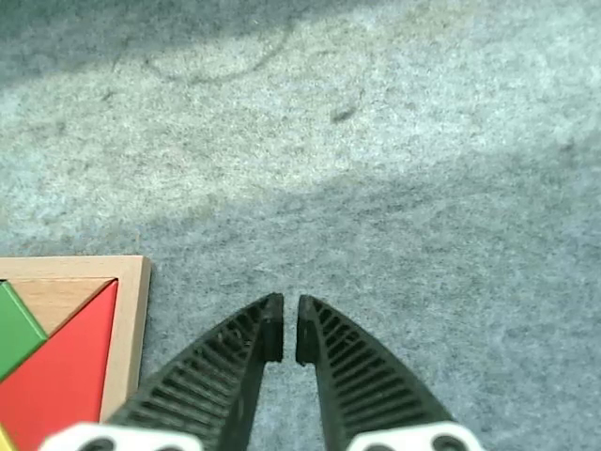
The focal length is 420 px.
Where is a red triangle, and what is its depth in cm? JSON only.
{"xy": [53, 392], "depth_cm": 16.6}
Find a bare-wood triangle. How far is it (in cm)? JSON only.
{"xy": [53, 300], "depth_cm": 17.7}
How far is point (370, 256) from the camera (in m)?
0.18
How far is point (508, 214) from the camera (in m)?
0.18
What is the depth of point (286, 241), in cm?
18.5
